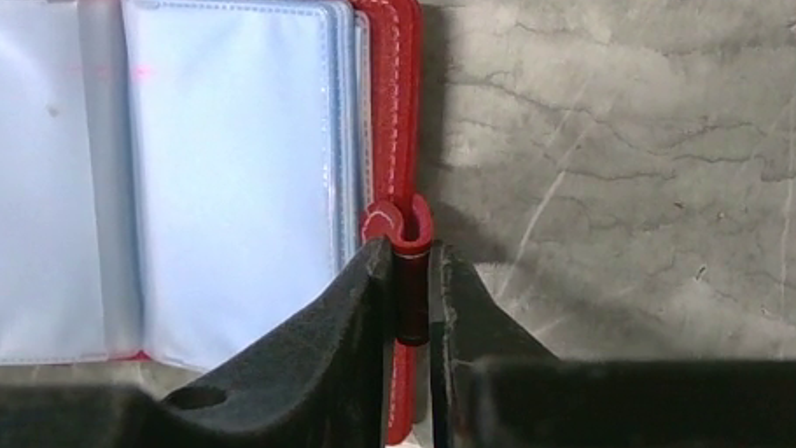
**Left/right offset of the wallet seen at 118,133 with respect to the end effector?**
70 millimeters left.

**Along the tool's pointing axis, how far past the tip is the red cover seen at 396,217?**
Approx. 11 millimeters.

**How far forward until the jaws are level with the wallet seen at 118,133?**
Approx. 37 millimeters.

